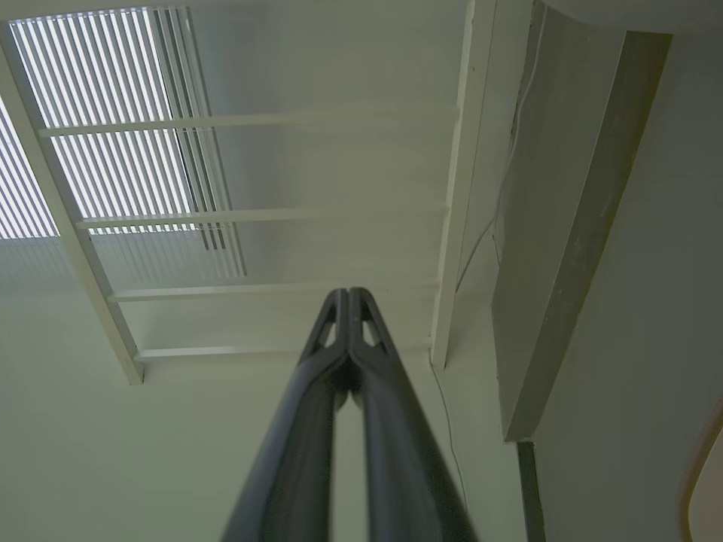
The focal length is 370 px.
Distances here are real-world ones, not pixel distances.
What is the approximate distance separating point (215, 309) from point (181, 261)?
0.529 ft

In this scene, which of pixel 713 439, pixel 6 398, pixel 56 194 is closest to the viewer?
pixel 713 439

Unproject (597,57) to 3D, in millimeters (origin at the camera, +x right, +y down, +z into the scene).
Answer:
(363, -328, 574)

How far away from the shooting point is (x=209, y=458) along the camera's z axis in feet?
3.05

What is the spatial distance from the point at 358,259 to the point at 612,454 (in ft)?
2.31

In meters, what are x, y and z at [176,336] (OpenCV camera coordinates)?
(-0.514, 0.182, 0.995)

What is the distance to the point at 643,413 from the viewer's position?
60.8 centimetres

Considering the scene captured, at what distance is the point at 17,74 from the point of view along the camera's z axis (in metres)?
0.59

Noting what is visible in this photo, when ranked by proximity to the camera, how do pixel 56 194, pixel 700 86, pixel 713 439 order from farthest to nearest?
pixel 56 194
pixel 700 86
pixel 713 439

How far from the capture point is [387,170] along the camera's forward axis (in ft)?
3.23

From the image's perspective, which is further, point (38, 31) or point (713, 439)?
point (38, 31)

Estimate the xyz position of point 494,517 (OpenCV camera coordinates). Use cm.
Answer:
(33.7, 62.5, 94.3)

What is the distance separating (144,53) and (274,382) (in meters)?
0.81

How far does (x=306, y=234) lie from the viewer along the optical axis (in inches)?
40.15

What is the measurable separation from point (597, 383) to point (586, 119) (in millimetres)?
484

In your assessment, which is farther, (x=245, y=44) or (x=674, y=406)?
(x=245, y=44)

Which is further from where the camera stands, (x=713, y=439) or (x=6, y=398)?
(x=6, y=398)

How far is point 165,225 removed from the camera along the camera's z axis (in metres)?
0.77

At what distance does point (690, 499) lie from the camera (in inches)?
14.77

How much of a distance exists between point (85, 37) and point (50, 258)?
2.285ft

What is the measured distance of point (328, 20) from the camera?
0.80 m

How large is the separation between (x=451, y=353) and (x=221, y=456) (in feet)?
2.19

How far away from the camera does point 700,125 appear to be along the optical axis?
1.607ft
